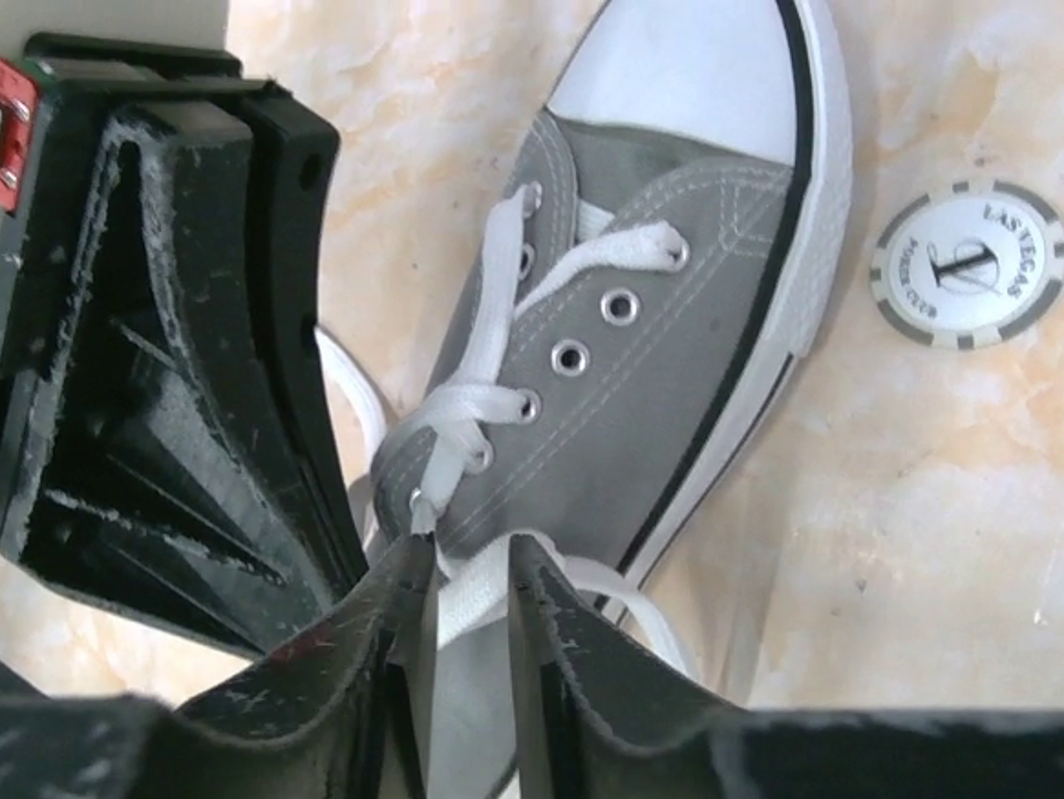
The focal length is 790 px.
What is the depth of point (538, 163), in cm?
20.4
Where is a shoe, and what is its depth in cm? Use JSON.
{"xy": [631, 337], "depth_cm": 18.7}
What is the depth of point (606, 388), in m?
0.188
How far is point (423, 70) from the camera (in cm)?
29.6
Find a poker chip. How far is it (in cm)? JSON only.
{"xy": [969, 264], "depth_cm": 18.3}
